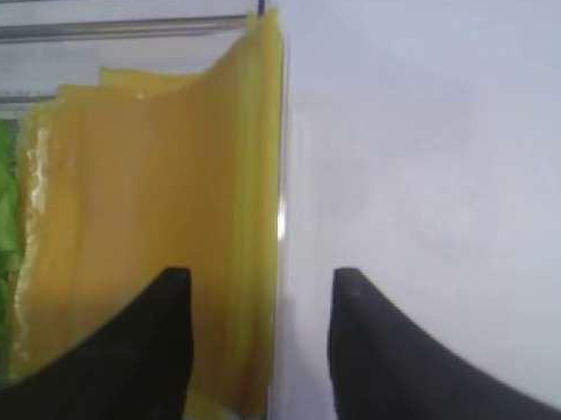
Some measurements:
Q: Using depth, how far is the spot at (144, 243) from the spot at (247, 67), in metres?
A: 0.060 m.
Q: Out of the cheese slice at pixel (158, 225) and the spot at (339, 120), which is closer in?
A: The cheese slice at pixel (158, 225).
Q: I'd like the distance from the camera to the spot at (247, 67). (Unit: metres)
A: 0.126 m.
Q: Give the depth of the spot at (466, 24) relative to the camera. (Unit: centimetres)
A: 19.3 cm.
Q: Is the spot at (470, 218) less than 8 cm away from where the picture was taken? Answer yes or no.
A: No.
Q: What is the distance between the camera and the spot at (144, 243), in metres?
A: 0.156 m.
